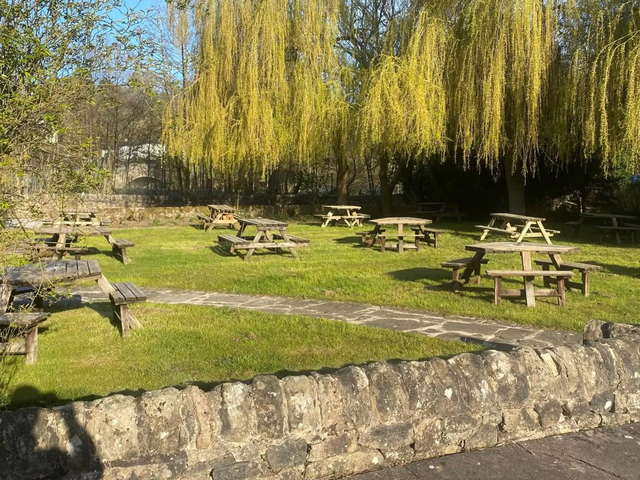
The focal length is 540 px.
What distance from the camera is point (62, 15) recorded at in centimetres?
335

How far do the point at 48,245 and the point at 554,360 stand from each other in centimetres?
1019

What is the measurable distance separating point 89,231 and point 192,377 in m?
8.89

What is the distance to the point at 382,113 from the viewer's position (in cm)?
1596

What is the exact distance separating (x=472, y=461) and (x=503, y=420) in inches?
15.1

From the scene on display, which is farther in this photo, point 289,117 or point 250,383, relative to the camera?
point 289,117

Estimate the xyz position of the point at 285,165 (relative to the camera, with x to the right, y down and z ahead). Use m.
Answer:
(-1.30, -2.78, 19.99)

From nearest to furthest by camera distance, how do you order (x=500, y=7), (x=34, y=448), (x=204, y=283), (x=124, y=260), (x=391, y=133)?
(x=34, y=448)
(x=204, y=283)
(x=124, y=260)
(x=500, y=7)
(x=391, y=133)

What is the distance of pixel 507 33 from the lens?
43.9 feet

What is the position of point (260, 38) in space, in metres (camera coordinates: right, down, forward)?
(-1.95, -6.62, 17.45)

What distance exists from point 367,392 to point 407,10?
53.6 feet

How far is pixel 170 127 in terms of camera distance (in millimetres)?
17621

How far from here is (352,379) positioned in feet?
10.5

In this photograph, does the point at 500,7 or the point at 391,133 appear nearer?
the point at 500,7

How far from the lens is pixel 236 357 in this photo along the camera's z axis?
16.9ft

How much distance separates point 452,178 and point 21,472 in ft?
68.4

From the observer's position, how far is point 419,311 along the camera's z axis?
722cm

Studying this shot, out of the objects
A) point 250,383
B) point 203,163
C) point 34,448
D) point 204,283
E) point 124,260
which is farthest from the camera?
point 203,163

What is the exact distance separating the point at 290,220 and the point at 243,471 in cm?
1864

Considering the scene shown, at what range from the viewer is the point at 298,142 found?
59.6 ft

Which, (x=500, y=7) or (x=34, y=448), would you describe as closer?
(x=34, y=448)

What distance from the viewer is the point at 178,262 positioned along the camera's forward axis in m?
11.3

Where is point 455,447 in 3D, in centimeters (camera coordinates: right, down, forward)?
(82, 126, 335)
